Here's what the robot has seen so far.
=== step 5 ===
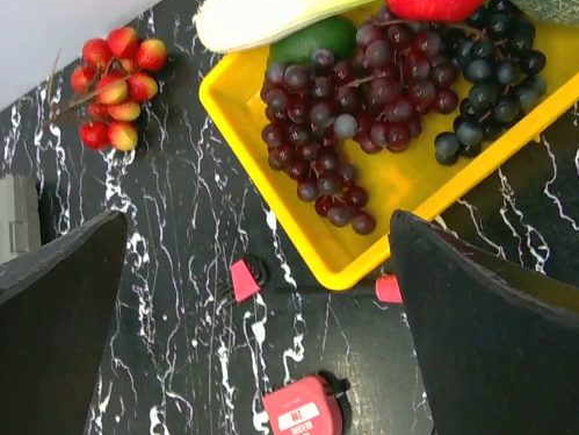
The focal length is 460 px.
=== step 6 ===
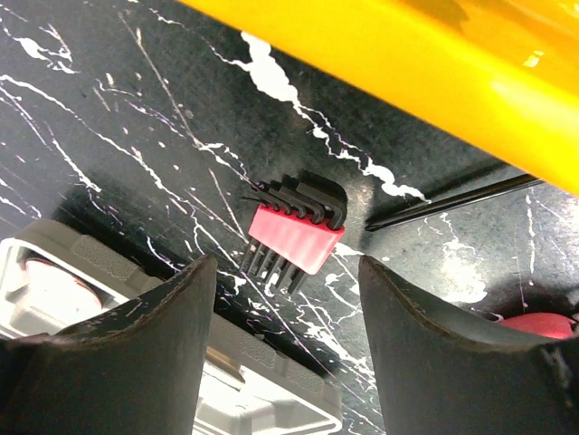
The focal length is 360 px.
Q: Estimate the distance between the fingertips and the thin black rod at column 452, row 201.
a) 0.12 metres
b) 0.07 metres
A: b
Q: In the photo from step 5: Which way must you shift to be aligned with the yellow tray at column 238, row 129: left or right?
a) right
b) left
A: b
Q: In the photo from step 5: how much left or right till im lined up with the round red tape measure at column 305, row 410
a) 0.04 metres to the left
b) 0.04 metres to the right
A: b
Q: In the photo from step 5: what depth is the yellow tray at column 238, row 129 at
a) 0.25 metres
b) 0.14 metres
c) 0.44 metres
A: c
